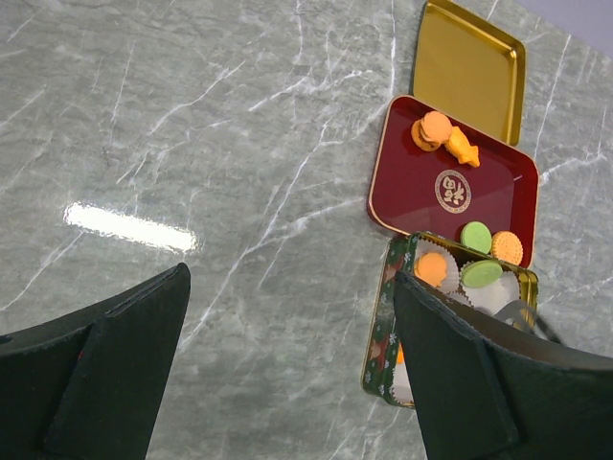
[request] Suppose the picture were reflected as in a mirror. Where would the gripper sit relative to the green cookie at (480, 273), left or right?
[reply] right
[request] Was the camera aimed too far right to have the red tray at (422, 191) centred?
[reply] no
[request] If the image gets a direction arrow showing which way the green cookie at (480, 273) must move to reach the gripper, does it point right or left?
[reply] left
